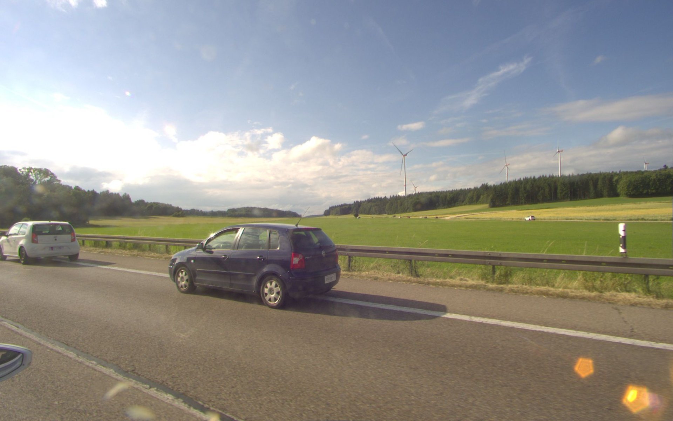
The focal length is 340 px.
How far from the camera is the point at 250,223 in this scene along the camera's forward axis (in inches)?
257

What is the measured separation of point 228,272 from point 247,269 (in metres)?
0.45

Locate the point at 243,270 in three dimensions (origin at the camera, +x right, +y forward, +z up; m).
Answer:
(-1.69, 6.26, -0.94)

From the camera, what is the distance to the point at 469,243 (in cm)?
4379

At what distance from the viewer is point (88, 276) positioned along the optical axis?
909cm

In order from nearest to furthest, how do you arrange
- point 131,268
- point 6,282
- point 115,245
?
point 6,282
point 131,268
point 115,245

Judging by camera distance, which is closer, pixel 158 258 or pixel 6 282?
pixel 6 282

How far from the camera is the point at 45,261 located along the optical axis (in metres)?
12.6

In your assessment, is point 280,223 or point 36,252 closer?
point 280,223

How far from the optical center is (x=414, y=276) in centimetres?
882

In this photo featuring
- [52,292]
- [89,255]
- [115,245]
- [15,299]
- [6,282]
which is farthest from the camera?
[115,245]

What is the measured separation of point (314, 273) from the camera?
19.1ft

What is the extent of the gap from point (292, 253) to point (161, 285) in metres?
4.14

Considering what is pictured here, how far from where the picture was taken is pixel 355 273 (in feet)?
30.7

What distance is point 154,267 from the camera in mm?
10900

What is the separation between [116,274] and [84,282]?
130 centimetres

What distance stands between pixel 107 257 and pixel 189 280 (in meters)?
9.21

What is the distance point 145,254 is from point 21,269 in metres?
4.45

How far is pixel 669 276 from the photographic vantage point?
20.6ft

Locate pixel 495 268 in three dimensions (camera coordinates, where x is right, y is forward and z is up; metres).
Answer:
(3.65, 7.94, -1.14)

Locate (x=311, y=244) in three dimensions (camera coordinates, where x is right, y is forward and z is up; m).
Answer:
(-0.48, 6.50, -0.49)

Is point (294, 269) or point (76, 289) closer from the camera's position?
point (294, 269)

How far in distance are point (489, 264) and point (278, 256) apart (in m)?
4.92
